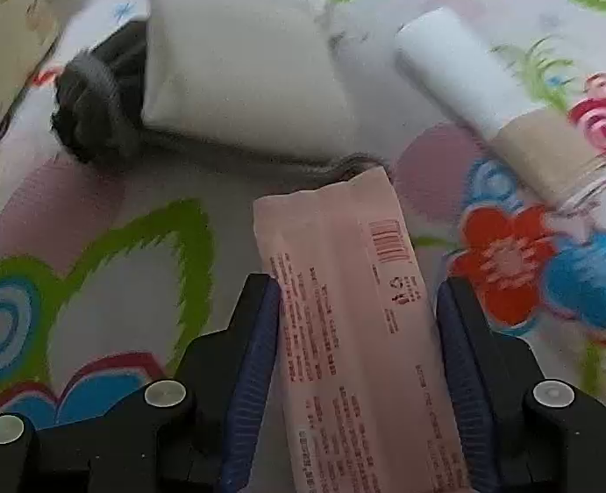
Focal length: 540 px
Prompt: closer to camera: the spot at pixel (314, 283) or the spot at pixel (482, 341)? Reply in plain English.
Response: The spot at pixel (482, 341), by the look of it.

Prompt: Distance from the spot at pixel (314, 283) to the spot at pixel (224, 293), in centimeters? Reply in plain English.
Response: Straight line: 4.2 centimeters.

Prompt: What is the distance between the camera and the spot at pixel (53, 282), in centimeters? Reply in plain English.
Response: Its depth is about 17.2 centimeters.

Prompt: is the spot at pixel (605, 100) closer than 32 centimeters to the camera
Response: Yes

Prompt: Compute the depth of the spot at pixel (126, 40) in camera coordinates. I need it in centimeters. Reply in plain English.
Response: It's 18.3 centimeters away.

Prompt: How far do you reckon the spot at pixel (126, 40) is from the spot at pixel (53, 282), in centimeters? Reply in plain English.
Response: It comes to 9.1 centimeters.

Prompt: How far is the spot at pixel (605, 100) away from the spot at pixel (128, 75), in centimeters? Reply in plain English.
Response: roughly 17.4 centimeters

